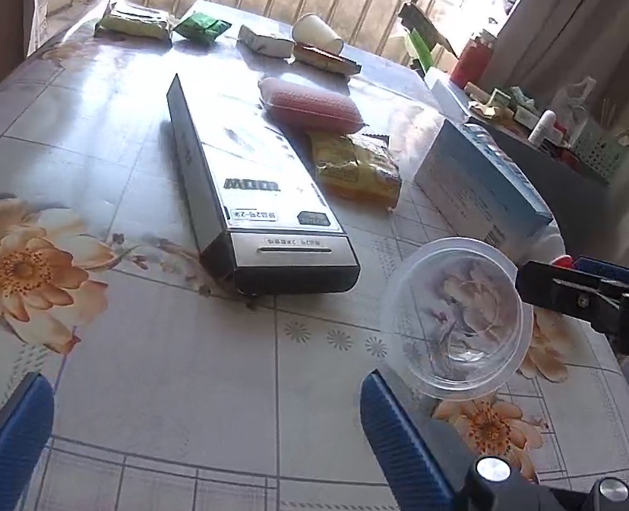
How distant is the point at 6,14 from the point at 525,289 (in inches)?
53.67

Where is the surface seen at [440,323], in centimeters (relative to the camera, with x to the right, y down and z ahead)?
(7.3, 3.8, 26.1)

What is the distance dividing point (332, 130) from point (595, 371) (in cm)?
31.2

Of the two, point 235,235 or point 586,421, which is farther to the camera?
point 586,421

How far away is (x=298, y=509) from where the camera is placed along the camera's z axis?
0.176 meters

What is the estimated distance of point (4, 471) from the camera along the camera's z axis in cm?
6.9

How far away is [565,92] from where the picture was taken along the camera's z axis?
121.5 centimetres

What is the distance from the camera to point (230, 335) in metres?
0.230

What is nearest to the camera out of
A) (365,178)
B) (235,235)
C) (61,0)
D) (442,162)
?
(235,235)

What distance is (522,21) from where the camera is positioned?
116.9 centimetres

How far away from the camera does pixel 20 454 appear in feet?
0.255

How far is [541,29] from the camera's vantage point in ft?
3.924

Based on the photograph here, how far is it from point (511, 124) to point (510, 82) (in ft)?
0.896

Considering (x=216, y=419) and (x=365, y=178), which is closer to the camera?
(x=216, y=419)

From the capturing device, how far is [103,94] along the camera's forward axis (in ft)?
1.171

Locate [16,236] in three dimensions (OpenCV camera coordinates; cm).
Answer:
(-15.6, -1.1, 21.1)

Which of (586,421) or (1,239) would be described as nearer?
(1,239)

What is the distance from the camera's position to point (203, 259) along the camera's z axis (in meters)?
0.257

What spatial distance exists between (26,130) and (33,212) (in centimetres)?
9.6

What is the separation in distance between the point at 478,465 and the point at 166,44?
1.801 ft

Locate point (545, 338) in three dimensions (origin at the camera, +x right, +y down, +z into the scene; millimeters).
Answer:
(194, 66, 348)

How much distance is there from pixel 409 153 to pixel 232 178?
0.903 feet

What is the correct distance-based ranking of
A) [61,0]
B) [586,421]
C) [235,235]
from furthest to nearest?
[61,0], [586,421], [235,235]
